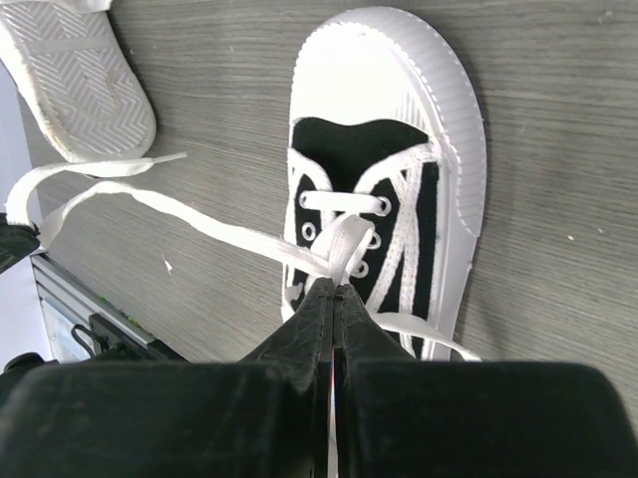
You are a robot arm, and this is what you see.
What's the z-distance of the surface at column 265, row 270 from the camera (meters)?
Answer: About 0.322 m.
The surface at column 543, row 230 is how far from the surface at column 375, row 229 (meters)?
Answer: Looks like 0.075 m.
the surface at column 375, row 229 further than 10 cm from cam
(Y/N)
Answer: Y
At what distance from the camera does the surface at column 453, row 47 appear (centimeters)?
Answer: Looks like 19.1 cm.
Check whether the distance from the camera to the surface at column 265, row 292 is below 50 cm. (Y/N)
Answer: Y
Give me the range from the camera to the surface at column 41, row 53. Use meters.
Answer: Close to 0.325 m.
